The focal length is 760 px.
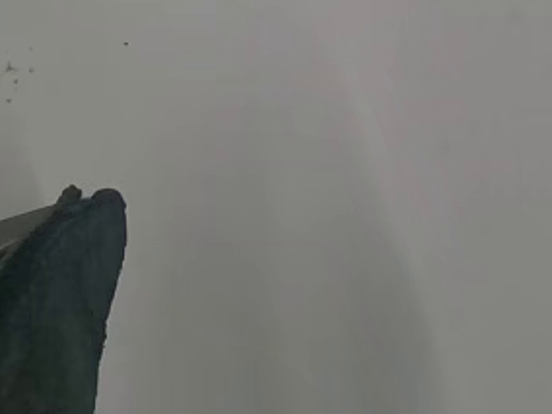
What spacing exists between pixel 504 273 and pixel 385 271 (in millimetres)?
25

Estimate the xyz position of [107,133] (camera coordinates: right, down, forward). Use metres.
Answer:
(-0.026, -0.012, 0.123)

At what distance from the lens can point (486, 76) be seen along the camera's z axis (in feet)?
0.508

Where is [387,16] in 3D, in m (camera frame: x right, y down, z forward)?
(0.022, -0.038, 0.149)

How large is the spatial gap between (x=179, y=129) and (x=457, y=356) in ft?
0.206

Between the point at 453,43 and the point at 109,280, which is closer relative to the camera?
the point at 109,280

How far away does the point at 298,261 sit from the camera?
13.1 centimetres

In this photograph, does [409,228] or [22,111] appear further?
[409,228]

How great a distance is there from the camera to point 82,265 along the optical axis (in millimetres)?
89

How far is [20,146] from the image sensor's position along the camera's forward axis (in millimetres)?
118

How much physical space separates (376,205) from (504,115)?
38 mm

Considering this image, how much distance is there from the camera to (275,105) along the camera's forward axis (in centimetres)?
13.6

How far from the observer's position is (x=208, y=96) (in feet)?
0.430

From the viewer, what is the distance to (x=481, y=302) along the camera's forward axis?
14.1 centimetres

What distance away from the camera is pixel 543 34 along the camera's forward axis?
16.3cm

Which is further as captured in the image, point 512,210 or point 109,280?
point 512,210

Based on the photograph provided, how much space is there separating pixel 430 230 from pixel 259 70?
0.142 ft

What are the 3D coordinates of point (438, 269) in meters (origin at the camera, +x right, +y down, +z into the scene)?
(0.030, 0.011, 0.140)

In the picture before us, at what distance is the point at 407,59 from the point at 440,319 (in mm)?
51

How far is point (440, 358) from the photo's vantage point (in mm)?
136

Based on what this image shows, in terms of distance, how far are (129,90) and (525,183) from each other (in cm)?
8.0
